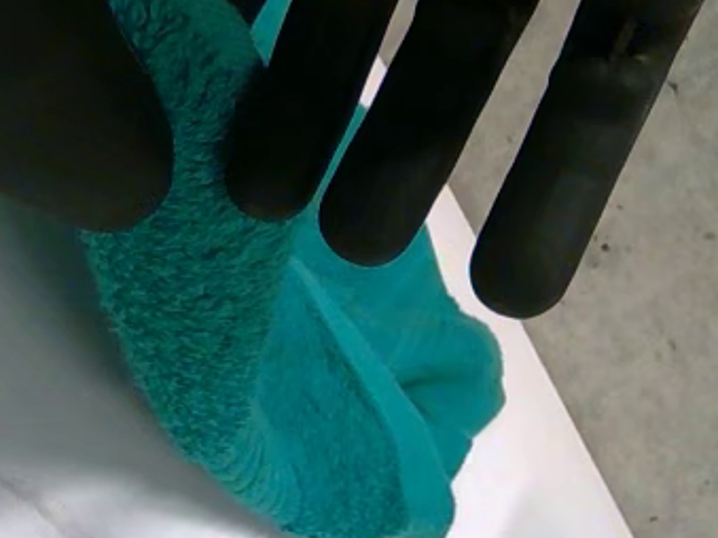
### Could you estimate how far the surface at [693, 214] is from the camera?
~60.0 cm

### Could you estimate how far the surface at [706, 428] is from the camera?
~60.2 cm

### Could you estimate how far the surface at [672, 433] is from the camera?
~61.0 cm

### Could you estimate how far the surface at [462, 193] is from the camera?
~65.6 cm

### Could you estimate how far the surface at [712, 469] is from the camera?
~60.2 cm

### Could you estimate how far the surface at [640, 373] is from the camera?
~61.6 cm

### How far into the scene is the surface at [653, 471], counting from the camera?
~61.6 cm

